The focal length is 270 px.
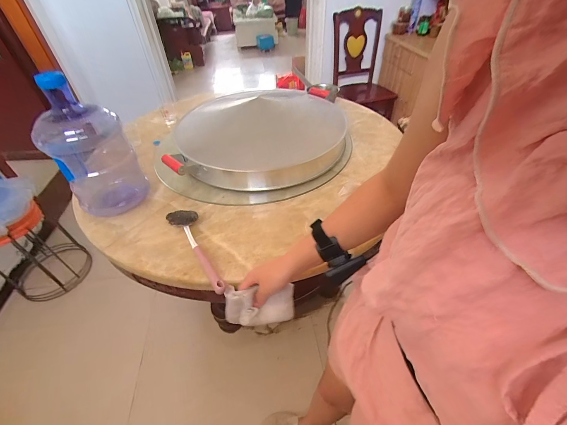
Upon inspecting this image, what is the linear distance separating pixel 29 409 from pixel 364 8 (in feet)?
10.409

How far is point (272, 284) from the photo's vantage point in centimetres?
44.2

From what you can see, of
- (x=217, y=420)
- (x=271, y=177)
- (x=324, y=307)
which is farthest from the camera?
(x=324, y=307)

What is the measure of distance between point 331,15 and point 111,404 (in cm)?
277.4

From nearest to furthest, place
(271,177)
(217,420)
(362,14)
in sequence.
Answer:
(271,177)
(217,420)
(362,14)

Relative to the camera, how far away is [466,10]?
0.471 ft

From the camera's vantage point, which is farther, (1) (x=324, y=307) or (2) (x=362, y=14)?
(2) (x=362, y=14)

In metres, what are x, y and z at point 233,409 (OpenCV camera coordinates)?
(-0.201, 0.798, 1.096)

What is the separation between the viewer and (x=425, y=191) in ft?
0.657

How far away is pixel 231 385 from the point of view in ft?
3.796

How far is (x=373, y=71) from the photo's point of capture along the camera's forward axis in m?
2.397

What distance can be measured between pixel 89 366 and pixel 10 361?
1.155 ft

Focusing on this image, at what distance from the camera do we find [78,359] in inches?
51.32

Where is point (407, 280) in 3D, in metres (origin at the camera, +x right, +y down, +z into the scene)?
(0.087, 0.047, 0.190)

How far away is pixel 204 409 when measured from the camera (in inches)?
42.78

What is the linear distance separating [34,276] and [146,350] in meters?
0.807

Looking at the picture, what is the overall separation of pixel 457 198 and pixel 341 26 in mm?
2489

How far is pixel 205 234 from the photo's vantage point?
76.5cm

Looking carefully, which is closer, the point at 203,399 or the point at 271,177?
the point at 271,177

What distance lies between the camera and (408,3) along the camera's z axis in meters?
2.191

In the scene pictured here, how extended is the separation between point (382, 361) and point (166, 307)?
4.226 feet

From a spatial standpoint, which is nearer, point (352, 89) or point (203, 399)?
point (203, 399)

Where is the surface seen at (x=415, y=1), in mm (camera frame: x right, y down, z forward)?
(1049, -1679, 2155)
